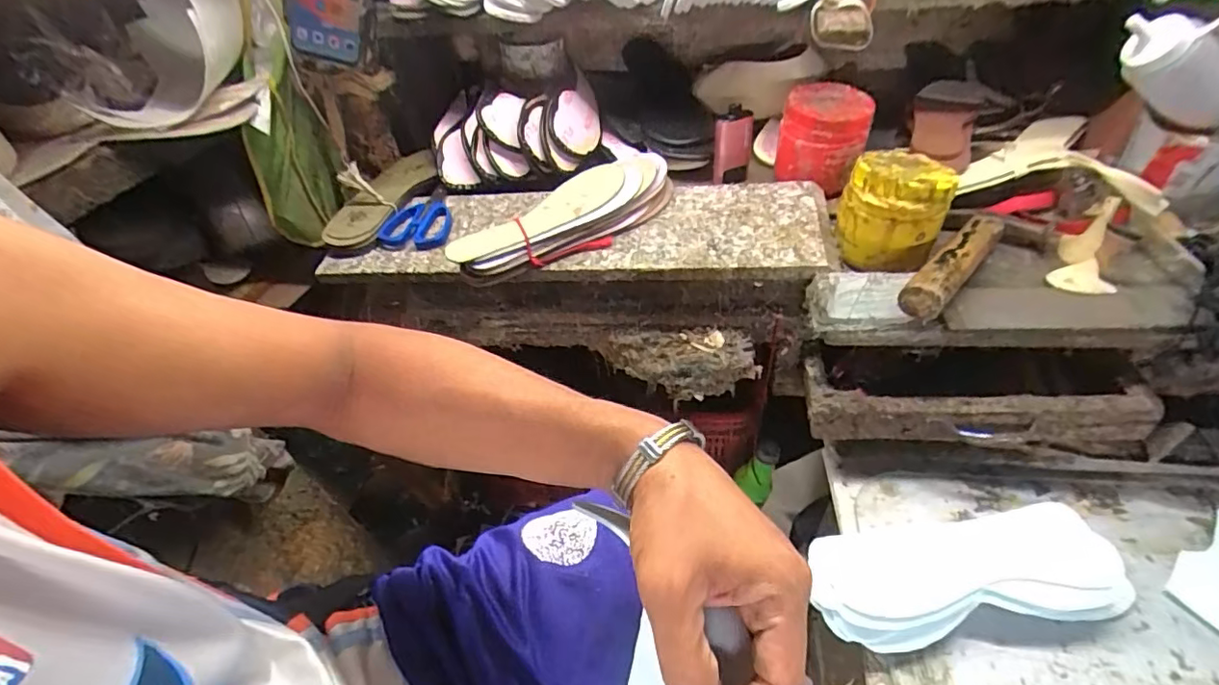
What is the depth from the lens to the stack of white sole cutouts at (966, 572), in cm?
47.5
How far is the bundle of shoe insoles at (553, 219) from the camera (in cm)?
61.9
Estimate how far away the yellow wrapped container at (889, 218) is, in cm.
55.7
